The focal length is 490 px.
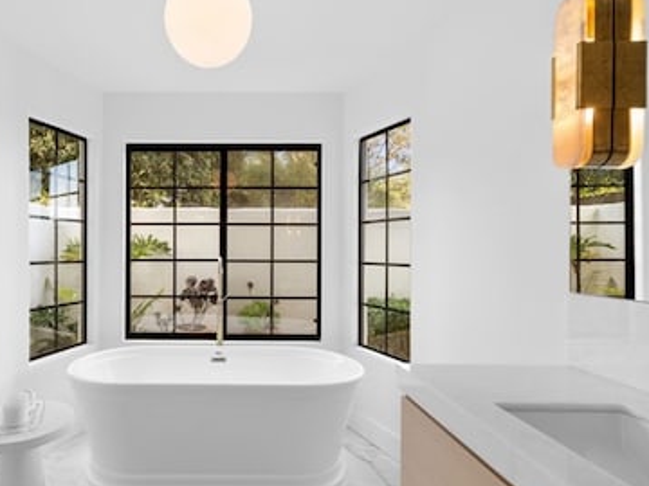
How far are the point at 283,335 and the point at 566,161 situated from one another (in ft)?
8.42

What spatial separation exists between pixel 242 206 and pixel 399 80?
4.76 feet

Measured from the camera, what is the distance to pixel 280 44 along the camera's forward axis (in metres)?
2.85

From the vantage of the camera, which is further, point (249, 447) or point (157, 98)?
point (157, 98)

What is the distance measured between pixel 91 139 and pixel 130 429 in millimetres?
2157

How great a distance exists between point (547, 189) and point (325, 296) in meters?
2.10

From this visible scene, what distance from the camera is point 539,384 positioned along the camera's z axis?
1467 mm

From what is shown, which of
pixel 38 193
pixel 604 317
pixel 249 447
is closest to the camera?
pixel 604 317

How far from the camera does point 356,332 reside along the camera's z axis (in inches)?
141

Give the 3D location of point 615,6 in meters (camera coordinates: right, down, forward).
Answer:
(0.77, -0.65, 1.52)

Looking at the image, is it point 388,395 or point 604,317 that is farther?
point 388,395

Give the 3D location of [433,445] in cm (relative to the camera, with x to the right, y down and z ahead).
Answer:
(26, 52, 130)

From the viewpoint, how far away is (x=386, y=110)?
3.25m

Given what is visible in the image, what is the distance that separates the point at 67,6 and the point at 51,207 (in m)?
1.36

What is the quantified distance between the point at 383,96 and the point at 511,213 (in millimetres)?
1506

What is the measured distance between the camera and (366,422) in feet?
10.7

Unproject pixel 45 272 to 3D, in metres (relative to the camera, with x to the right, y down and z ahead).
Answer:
(-1.87, 0.20, 2.99)

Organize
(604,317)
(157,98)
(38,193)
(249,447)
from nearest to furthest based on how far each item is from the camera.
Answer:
1. (604,317)
2. (249,447)
3. (38,193)
4. (157,98)

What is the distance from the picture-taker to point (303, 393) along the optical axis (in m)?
2.43

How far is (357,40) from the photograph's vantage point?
2.87 m

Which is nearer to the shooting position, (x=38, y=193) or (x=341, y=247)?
(x=38, y=193)

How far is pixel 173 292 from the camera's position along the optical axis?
3.66m

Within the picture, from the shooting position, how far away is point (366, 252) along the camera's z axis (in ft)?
11.8
